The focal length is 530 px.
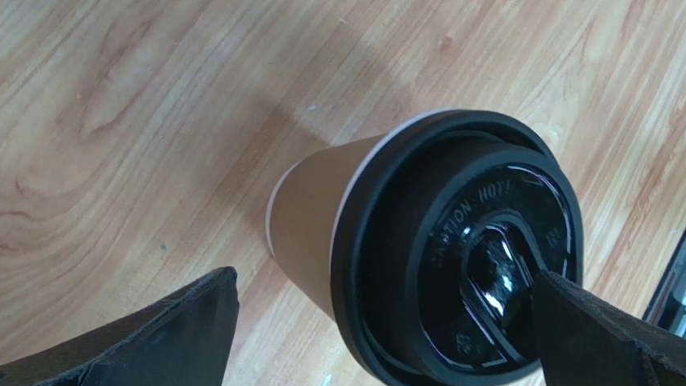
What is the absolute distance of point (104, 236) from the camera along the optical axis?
7.85 inches

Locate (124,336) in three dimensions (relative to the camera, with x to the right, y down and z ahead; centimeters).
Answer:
(-3.8, 2.5, 9.5)

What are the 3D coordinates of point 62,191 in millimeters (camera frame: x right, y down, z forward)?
(-98, 0, 192)

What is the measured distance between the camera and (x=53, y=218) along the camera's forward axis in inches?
7.53

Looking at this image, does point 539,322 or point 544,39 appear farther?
point 544,39

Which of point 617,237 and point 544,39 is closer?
point 544,39

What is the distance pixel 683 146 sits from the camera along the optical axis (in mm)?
378

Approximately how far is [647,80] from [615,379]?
1.067 ft

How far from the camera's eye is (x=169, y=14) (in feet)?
0.670

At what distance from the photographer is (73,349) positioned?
91 millimetres

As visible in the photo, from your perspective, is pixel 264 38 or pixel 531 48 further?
pixel 531 48

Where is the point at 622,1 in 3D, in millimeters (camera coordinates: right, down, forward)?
(180, -124, 329)

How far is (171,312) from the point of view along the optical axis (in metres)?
0.107

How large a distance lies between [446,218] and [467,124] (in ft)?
0.106

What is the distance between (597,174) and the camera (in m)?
0.331

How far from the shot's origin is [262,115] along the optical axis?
0.734 feet

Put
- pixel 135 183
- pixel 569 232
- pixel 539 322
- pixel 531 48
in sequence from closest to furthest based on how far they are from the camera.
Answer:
pixel 539 322, pixel 569 232, pixel 135 183, pixel 531 48

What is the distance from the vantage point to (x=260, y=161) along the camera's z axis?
22.5 cm

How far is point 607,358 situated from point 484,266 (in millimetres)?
52

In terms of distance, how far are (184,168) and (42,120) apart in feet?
0.160

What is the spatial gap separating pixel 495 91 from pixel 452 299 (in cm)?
17.5

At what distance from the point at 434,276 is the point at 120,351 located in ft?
0.257

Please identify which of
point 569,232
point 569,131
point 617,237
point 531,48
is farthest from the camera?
point 617,237
